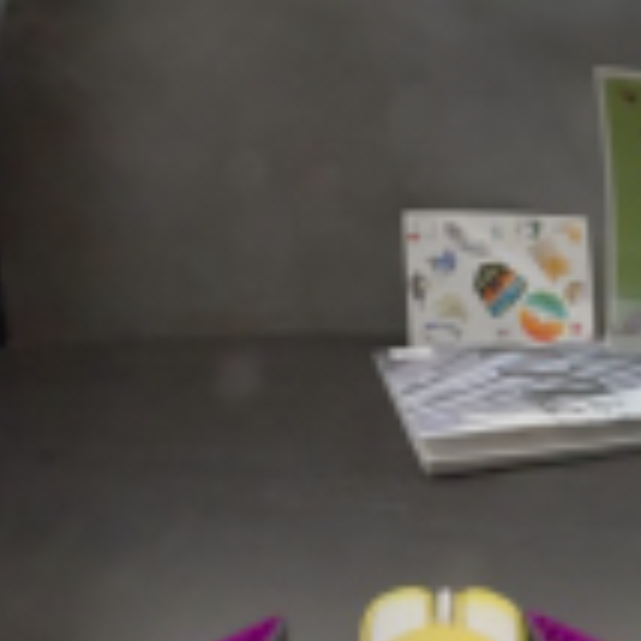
**Question:** What is the depth value of the spot at pixel <56, 632>?
**Answer:** approximately 18.8 centimeters

**Question:** How far is the spot at pixel <44, 170> from where the picture was taken?
**Answer:** approximately 72.0 centimeters

**Question:** Is the spot at pixel <590, 368> farther from the camera than the spot at pixel <68, 608>, or is it the other way around?
**Answer:** the spot at pixel <590, 368>

**Question:** From the camera, how far is the spot at pixel <368, 92>?
**Answer:** approximately 58.1 centimeters

**Question:** Guess how far the spot at pixel <200, 602> is from the lens.
**Answer:** approximately 20.9 centimeters

**Question:** The spot at pixel <368, 602> to the spot at pixel <68, 608>, how far?
**Answer:** approximately 14.7 centimeters

**Question:** Say the depth of the spot at pixel <368, 602>.
**Answer:** approximately 20.3 centimeters

**Question:** Distance from the spot at pixel <56, 632> to the spot at pixel <200, 602>?
**Answer:** approximately 7.4 centimeters

